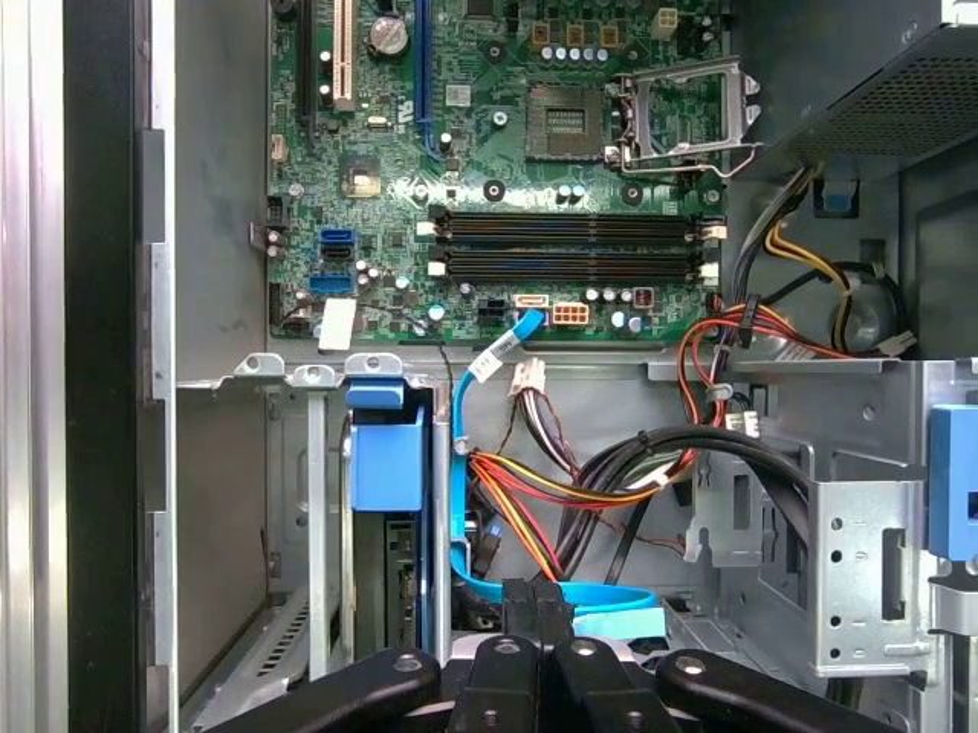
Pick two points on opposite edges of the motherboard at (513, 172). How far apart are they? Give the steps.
Physical size ≈ 24.0 cm
Endpoints: (269, 172), (715, 172)
Apparent size = 715 - 269 = 446 px
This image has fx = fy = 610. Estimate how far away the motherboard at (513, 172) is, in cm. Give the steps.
Depth = focal length × physical size / apparent size = 610 × 24.0 / 446 = 32.8 cm
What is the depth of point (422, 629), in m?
0.192
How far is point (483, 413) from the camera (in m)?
0.333
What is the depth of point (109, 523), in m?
0.164
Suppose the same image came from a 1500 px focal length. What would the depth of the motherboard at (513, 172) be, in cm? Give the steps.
Depth = focal length × physical size / apparent size = 1500 × 24.0 / 446 = 80.7 cm
